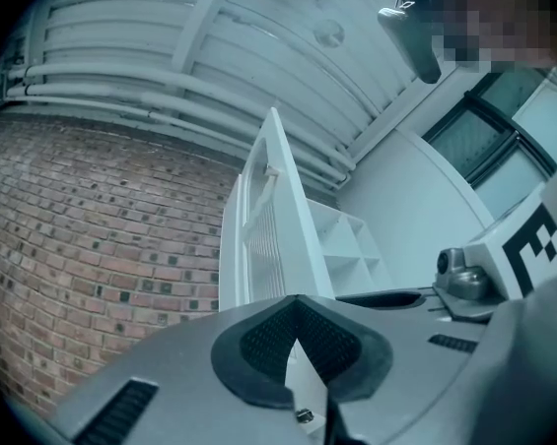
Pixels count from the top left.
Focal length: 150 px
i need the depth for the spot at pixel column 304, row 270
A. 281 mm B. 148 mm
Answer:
B. 148 mm
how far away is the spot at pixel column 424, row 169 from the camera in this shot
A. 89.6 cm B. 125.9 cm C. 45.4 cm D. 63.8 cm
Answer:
A. 89.6 cm
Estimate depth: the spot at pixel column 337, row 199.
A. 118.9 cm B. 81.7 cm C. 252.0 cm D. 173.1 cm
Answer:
D. 173.1 cm
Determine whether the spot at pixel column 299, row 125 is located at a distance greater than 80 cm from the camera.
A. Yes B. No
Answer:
A. Yes
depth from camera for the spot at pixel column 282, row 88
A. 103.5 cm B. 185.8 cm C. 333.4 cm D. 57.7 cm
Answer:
A. 103.5 cm
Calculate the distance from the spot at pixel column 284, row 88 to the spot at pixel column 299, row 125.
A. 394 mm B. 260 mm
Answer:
A. 394 mm
